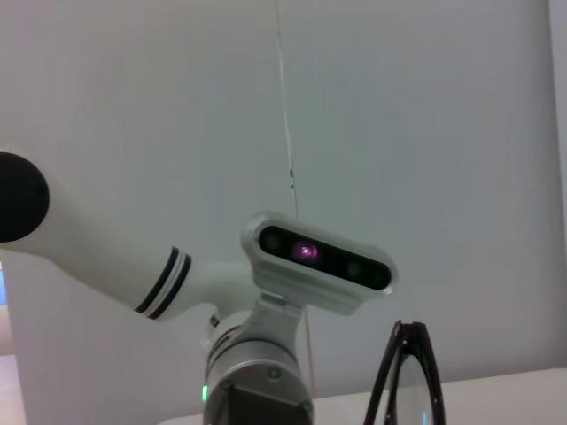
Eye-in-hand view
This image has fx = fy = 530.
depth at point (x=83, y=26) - 0.673 meters
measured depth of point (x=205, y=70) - 0.692 meters
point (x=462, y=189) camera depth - 0.746 meters
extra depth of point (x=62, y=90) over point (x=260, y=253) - 0.402 meters
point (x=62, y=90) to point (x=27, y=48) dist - 0.064 meters
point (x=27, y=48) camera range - 0.672 meters
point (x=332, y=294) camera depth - 0.295 meters
